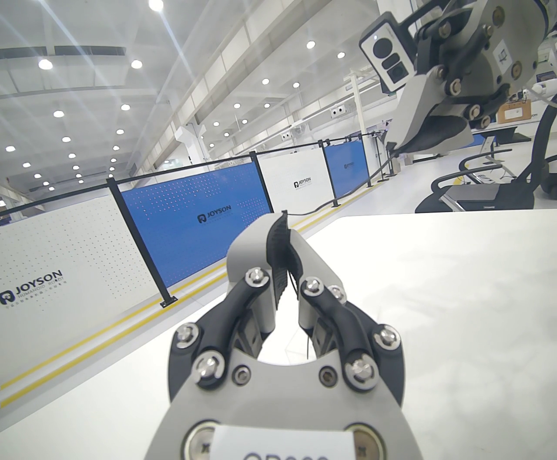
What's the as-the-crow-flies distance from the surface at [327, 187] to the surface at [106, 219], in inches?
119.7 inches
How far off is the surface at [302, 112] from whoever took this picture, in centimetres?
530.3 centimetres
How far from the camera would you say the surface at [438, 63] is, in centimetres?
12.3 centimetres
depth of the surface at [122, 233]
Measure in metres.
1.731 metres
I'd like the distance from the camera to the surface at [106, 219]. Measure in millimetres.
1663 millimetres
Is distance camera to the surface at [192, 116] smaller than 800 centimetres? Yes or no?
yes
